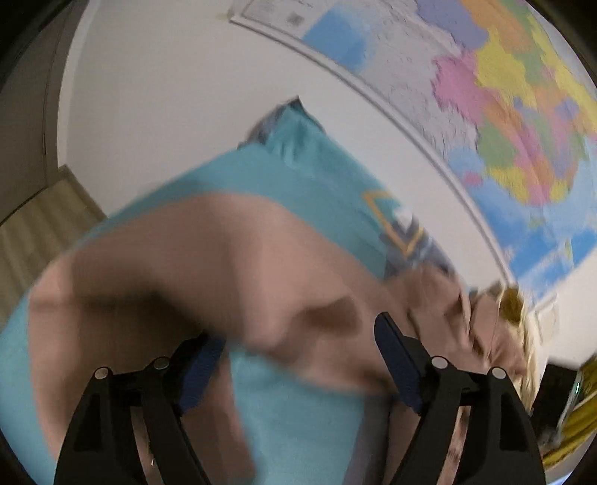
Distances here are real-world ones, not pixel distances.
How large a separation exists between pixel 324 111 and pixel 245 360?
0.360 metres

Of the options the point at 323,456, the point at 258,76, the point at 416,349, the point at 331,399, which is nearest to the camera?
the point at 416,349

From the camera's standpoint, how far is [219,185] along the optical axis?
0.194 meters

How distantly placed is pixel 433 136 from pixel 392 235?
18.6cm

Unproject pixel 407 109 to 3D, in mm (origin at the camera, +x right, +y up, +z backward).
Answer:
(165, 228, -274)

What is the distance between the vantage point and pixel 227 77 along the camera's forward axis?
0.316 meters

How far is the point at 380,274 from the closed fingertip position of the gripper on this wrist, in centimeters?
17.9

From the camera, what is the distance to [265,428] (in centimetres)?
10.7

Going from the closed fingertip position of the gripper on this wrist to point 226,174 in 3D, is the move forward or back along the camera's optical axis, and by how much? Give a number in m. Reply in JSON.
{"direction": "forward", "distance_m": 0.078}

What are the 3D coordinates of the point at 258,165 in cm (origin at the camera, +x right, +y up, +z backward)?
(-4.8, 10.8, -25.4)

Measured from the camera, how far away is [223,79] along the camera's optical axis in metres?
0.320

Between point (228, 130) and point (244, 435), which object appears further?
point (228, 130)

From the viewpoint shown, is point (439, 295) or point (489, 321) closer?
point (439, 295)

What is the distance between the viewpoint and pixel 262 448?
9.7 cm

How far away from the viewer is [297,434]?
11.4 cm

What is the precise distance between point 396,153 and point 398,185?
55mm

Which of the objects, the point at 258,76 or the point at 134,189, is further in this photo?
the point at 134,189

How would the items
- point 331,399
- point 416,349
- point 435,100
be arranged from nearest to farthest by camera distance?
point 416,349 < point 331,399 < point 435,100

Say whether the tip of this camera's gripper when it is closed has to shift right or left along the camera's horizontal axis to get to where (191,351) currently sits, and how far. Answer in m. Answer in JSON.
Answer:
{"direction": "left", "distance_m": 0.040}

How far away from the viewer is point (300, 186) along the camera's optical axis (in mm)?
294

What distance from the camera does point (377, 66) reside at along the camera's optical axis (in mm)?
247

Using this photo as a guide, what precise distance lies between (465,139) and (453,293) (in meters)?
0.245

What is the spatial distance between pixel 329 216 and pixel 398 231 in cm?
15.6

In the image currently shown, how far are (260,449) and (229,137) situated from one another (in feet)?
1.520

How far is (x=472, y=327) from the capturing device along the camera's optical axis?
34.0 cm

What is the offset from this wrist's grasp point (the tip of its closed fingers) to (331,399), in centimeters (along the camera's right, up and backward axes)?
(2.3, -6.7, -1.2)

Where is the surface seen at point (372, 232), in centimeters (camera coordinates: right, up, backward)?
(11.5, 4.0, -35.0)
